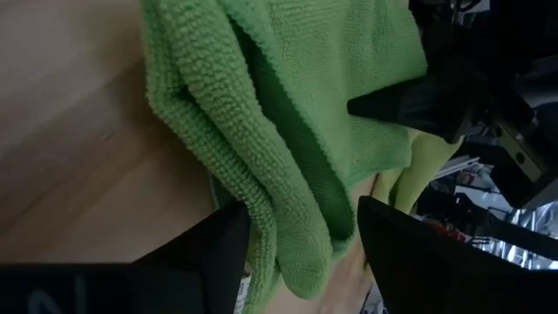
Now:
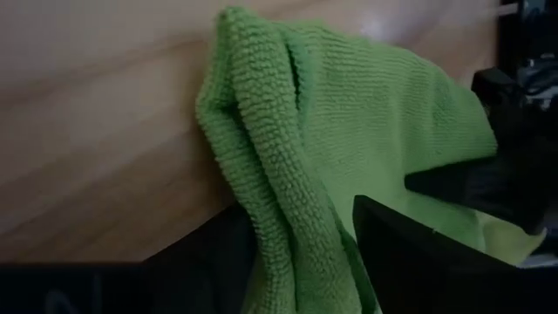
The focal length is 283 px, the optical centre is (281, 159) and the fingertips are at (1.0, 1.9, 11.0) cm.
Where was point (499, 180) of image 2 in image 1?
[429, 97]
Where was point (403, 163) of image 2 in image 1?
[345, 91]
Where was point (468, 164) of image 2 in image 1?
[403, 84]
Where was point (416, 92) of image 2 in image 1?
[355, 18]
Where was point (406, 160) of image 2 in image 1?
[348, 88]
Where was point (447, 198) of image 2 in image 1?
[385, 118]
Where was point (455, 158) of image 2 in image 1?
[391, 81]
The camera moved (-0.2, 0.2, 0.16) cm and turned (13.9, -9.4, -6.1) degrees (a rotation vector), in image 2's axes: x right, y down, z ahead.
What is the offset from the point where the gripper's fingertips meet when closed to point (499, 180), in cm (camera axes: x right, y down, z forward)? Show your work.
Match in image 1: (429, 97)
Lens distortion: small
Without the rotation = (429, 97) rotated by (-13.9, 9.4, 6.1) degrees = (494, 184)
Shift in x = 494 − 499 = -5 px, too small to triangulate
Depth ≈ 16.9 cm
Right of the camera ≈ 13.2 cm
Down from the camera ≈ 1.2 cm
Offset = (right, down, depth) − fingertips = (13.2, 1.2, 16.9) − (1.0, 1.9, 11.0) = (12.2, -0.7, 5.9) cm
Between the fingers? no
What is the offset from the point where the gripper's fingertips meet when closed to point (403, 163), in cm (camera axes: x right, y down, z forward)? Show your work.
Match in image 1: (345, 91)
Lens distortion: small
Without the rotation = (345, 91) rotated by (-13.9, 9.4, 6.1) degrees = (397, 169)
Shift in x = 397 − 403 = -6 px, too small to triangulate
Depth ≈ 16.7 cm
Right of the camera = (x − centre x) × depth / focal length = (403 − 281) × 16.7 / 283 = 7.2 cm
Down from the camera = (y − centre y) × depth / focal length = (163 − 159) × 16.7 / 283 = 0.2 cm
Offset = (right, down, depth) − fingertips = (7.2, 0.2, 16.7) − (1.0, 1.9, 11.0) = (6.2, -1.7, 5.7) cm
Between the fingers? no
